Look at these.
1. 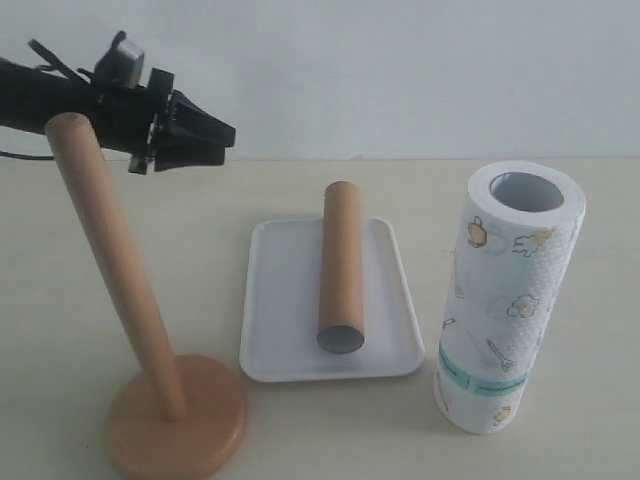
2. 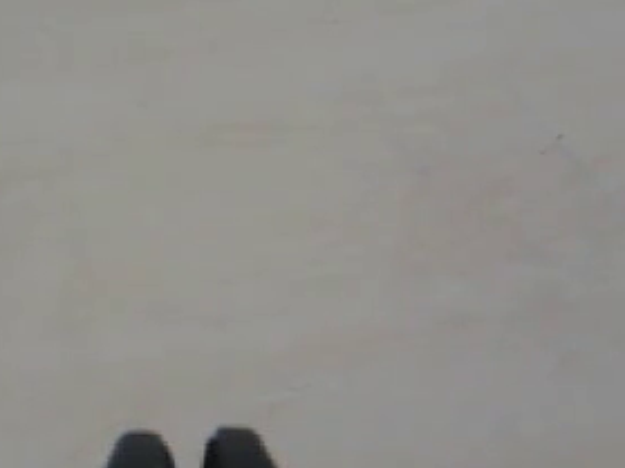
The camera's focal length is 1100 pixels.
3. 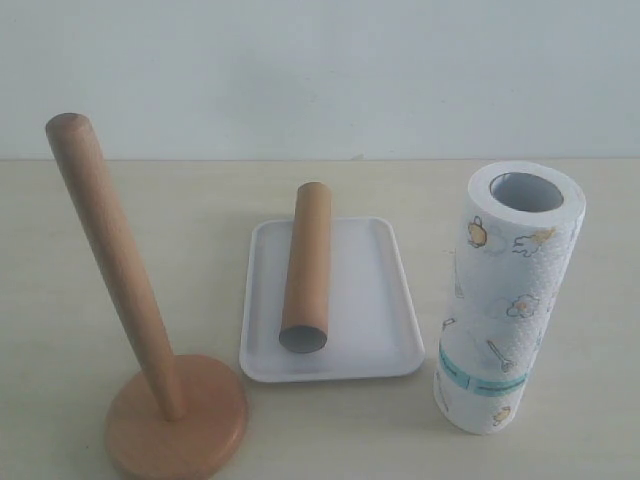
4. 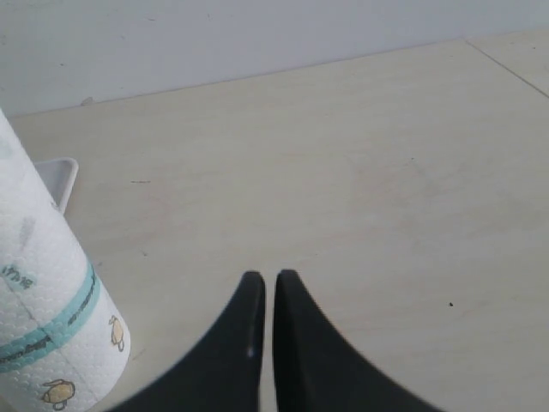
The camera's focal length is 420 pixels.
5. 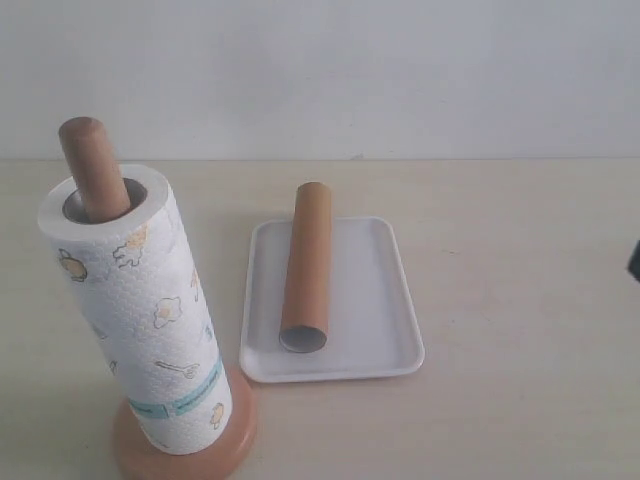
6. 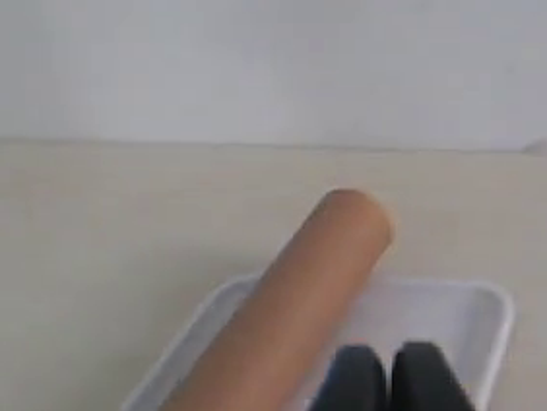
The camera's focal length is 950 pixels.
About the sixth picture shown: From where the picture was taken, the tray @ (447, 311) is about 54.4 cm away.
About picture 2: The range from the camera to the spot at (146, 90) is 50.0 cm.
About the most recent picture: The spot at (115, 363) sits 58.6 cm from the camera.
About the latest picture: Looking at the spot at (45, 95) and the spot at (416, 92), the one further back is the spot at (45, 95).
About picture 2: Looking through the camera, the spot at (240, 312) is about 37.8 cm away.
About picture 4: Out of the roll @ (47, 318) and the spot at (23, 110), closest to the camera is the roll @ (47, 318).
